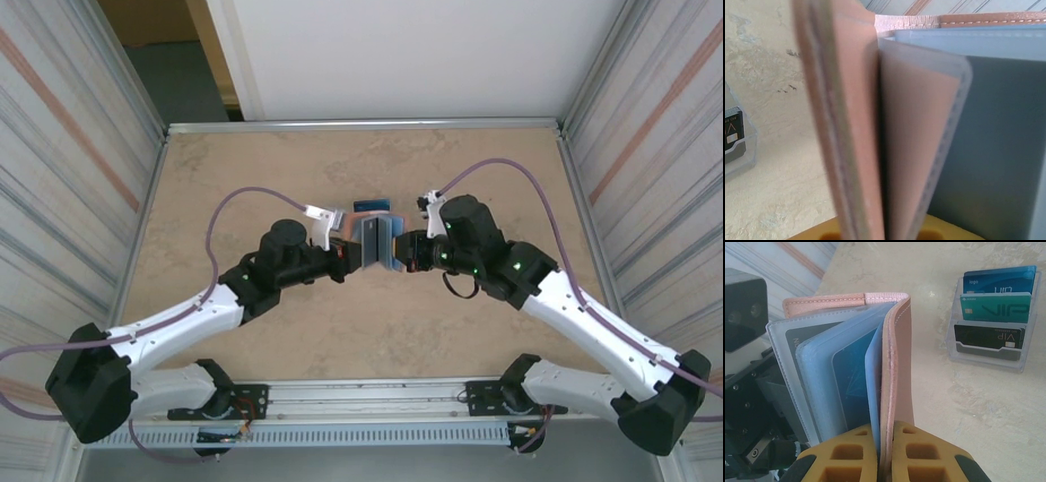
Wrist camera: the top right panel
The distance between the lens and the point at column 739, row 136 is 25 cm.
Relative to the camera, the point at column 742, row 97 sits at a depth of 31 cm.
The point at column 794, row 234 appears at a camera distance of 27 cm.
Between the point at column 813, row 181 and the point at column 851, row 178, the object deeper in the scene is the point at column 813, row 181.
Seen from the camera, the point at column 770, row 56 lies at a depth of 38 cm.
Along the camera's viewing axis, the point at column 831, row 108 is 4 cm out.
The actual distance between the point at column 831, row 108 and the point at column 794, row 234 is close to 27 cm.
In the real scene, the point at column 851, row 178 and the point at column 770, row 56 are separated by 39 cm, point to point.
